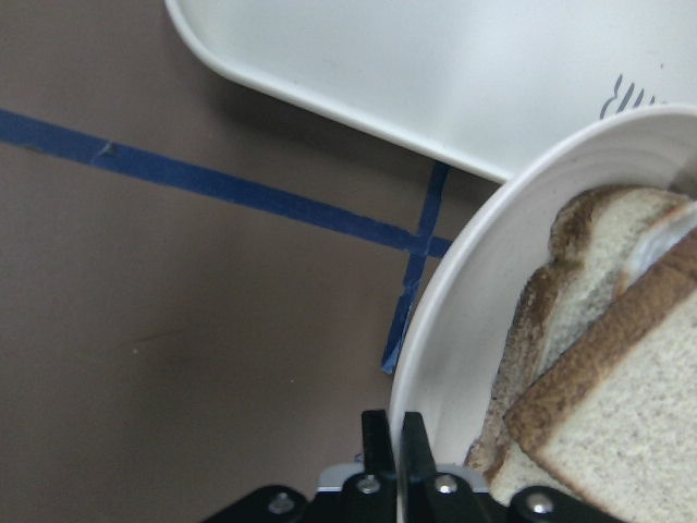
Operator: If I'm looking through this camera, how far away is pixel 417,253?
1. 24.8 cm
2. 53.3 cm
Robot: 1
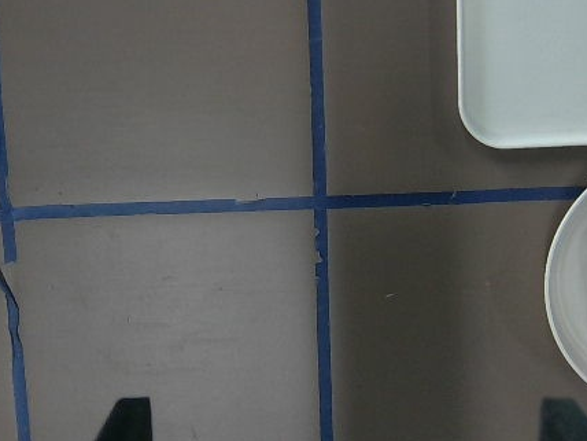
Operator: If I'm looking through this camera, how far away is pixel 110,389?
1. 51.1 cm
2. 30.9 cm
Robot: 1
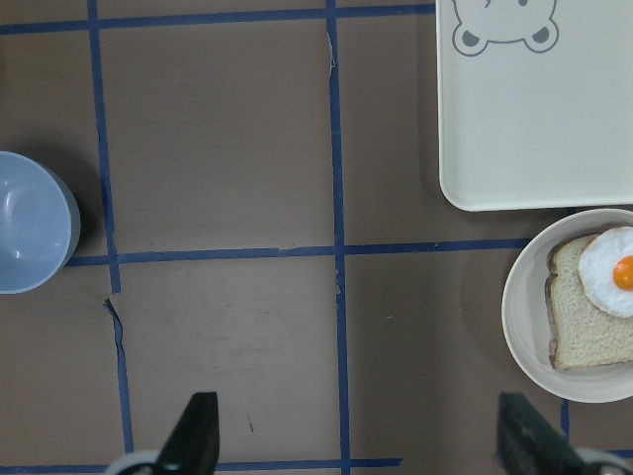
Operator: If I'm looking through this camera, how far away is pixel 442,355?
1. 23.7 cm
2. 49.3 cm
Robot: 2
